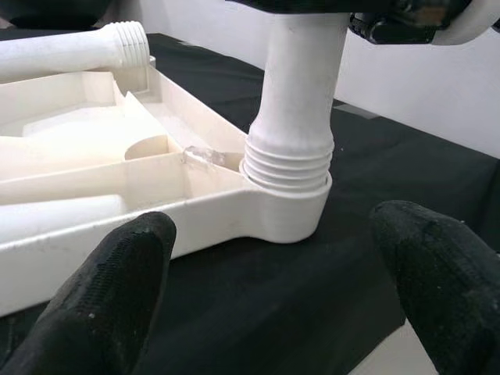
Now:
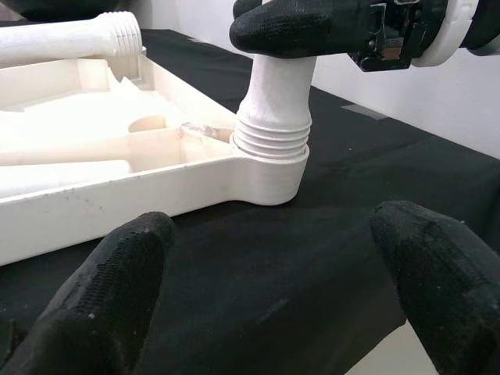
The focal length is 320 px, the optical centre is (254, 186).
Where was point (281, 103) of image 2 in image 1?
[300, 127]
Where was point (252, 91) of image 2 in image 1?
[267, 112]
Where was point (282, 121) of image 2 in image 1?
[301, 147]
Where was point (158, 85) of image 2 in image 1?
[165, 98]
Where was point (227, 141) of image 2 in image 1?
[236, 170]
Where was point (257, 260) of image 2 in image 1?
[270, 316]
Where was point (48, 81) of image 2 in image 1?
[51, 95]
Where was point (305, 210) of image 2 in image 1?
[327, 247]
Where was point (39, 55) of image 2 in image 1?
[42, 69]
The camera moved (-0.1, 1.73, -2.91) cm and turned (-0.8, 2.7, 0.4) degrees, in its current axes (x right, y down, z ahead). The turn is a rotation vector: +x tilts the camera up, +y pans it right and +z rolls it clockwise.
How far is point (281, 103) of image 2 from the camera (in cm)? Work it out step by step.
In image 1: (300, 127)
Lens distortion: small
Without the rotation = (300, 127) rotated by (0.8, -2.7, -0.4) degrees = (284, 122)
Disparity in y = 122 - 103 = 19 px
Pixels from centre = 122 - 186 = -64 px
Depth = (focal length * move down - pixels from centre * move ahead) / disparity = (320 * 1.73 - (-64) * (-2.91)) / 19 = (553.6 - 186.24) / 19 = 367.36 / 19 = 19.3 cm
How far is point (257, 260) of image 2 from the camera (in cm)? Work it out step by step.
In image 1: (270, 316)
Lens distortion: small
Without the rotation = (270, 316) rotated by (0.8, -2.7, -0.4) degrees = (256, 311)
Disparity in y = 311 - 260 = 51 px
Pixels from centre = 311 - 186 = 125 px
Depth = (focal length * move down - pixels from centre * move ahead) / disparity = (320 * 1.73 - 125 * (-2.91)) / 51 = (553.6 - (-363.75)) / 51 = 917.35 / 51 = 18.0 cm
